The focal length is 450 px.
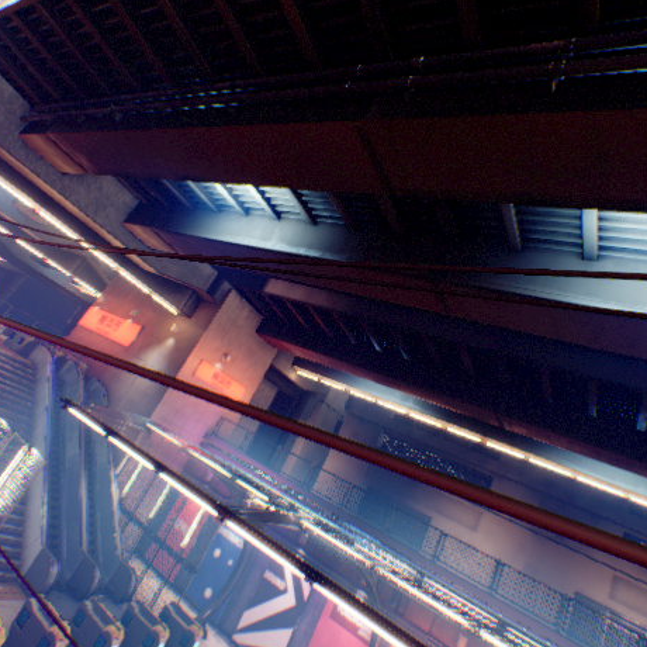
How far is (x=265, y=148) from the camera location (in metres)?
10.5

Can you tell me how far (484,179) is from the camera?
8.03 m

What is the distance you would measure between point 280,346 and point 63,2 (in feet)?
71.2

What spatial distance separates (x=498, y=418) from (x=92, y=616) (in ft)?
57.0

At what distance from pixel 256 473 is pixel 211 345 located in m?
11.5

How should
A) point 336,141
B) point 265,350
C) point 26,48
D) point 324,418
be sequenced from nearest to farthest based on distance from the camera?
1. point 336,141
2. point 26,48
3. point 265,350
4. point 324,418

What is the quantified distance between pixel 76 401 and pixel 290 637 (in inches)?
572

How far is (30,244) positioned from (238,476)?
28496 millimetres

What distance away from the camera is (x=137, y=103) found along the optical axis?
13991 mm

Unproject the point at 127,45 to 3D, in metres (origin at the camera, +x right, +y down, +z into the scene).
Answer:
(-5.59, -7.95, 12.37)

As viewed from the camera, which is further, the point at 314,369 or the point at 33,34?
the point at 314,369

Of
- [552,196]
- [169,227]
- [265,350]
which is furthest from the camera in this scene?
[265,350]

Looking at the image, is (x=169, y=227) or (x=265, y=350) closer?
(x=169, y=227)

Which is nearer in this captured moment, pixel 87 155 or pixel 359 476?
pixel 87 155

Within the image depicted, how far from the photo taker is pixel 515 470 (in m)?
39.0

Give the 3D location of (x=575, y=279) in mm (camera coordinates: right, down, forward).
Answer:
(6071, -1090, 10466)

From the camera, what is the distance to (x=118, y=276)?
1359 inches

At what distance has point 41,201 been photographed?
20341 mm

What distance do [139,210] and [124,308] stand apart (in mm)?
12044

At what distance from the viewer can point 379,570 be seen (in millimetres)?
10933

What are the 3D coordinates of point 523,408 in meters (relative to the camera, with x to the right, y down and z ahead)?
(9.08, 3.75, 20.38)

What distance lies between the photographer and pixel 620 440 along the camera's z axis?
1813 cm

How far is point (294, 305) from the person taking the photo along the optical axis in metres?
26.7
